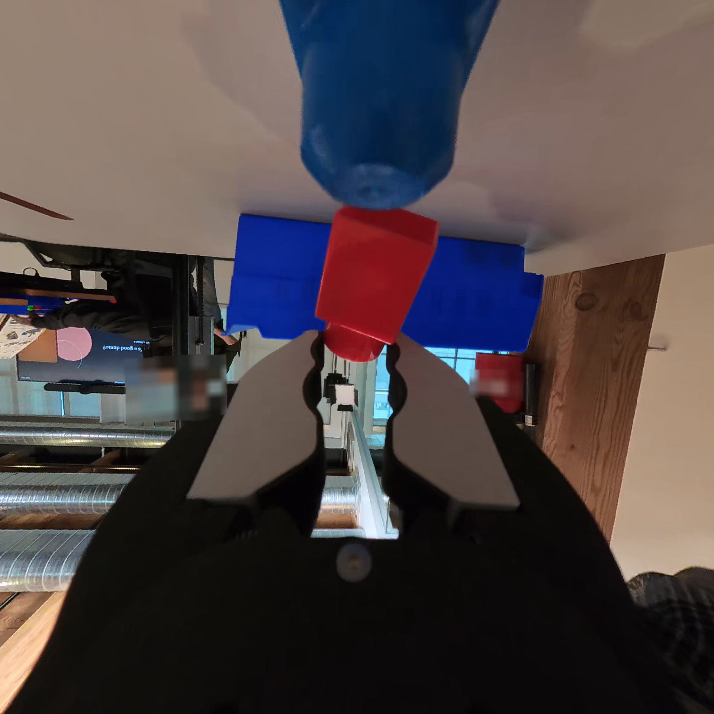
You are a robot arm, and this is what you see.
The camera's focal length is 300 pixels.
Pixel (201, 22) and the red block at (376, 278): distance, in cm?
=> Around 8.9 centimetres, point to point.
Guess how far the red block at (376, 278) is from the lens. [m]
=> 0.092 metres from the camera.
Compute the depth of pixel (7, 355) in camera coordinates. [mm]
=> Pixel (7, 355) sits about 2050 millimetres away.
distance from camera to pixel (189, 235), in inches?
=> I'd estimate 13.5 inches.
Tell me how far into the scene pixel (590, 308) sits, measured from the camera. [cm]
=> Approximately 53.8 centimetres.
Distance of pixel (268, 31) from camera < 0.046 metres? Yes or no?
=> no
